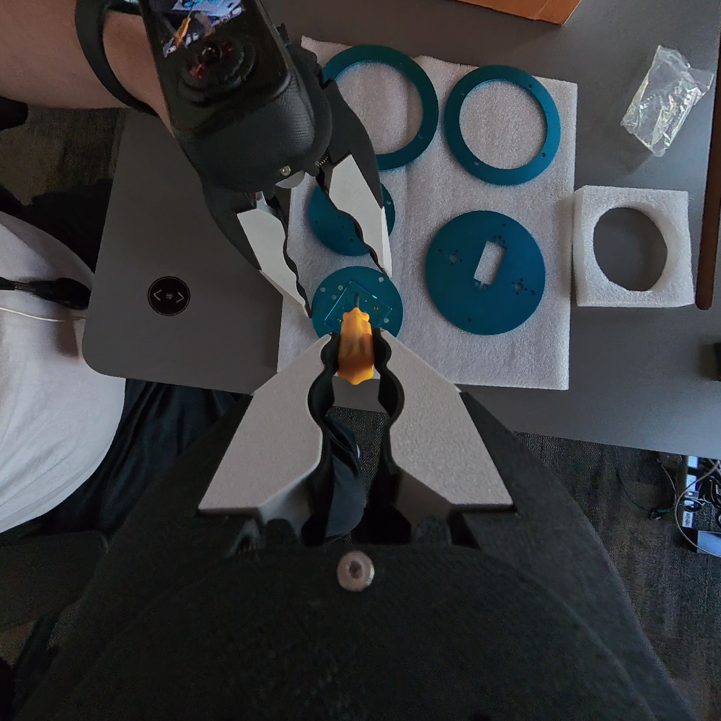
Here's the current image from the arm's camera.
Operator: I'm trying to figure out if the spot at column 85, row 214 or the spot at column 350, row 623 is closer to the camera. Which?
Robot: spot at column 350, row 623
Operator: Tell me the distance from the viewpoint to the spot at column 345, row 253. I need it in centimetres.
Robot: 28.0
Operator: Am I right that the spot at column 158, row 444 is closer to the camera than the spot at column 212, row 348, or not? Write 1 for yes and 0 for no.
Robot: 0
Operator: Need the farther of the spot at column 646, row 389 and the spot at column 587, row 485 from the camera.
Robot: spot at column 587, row 485
